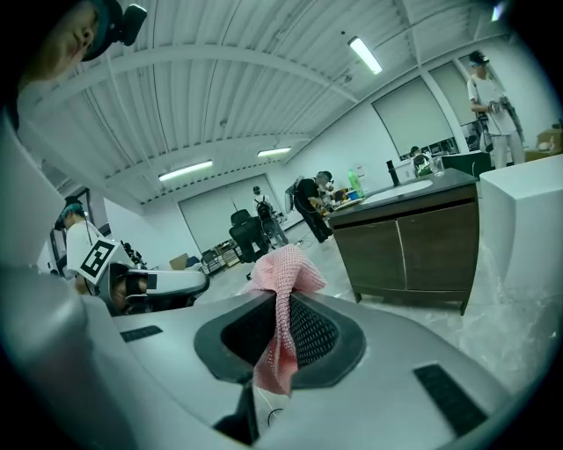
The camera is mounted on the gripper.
**Estimate depth: the surface at 270,163.
[a] 5.02 m
[b] 2.92 m**
a

**Distance of the surface at 333,141 from the lens?
[a] 6.46 m
[b] 11.50 m
[c] 2.04 m
[d] 3.63 m**
d

**For the log: distance between the surface at 196,250 and the surface at 300,206?
[a] 5.44 m
[b] 3.54 m**
b

**Depth of the surface at 235,164 from the viewer?
[a] 4.09 m
[b] 8.36 m**
a

